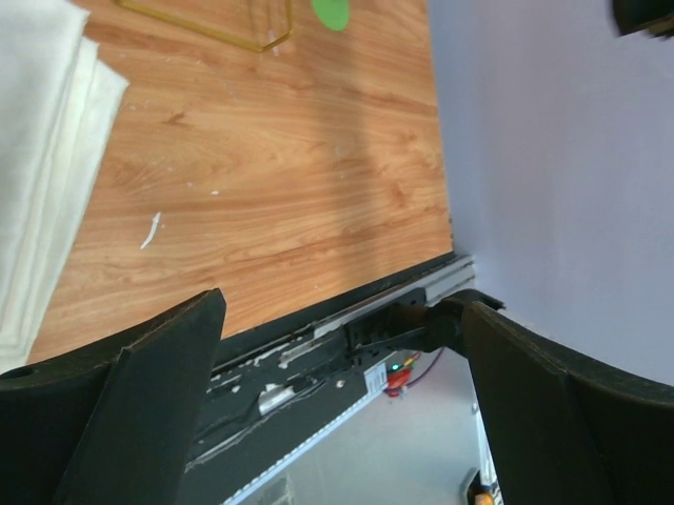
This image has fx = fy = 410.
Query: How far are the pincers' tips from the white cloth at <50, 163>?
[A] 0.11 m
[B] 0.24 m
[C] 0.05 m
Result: B
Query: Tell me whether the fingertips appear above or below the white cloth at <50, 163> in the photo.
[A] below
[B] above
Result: A
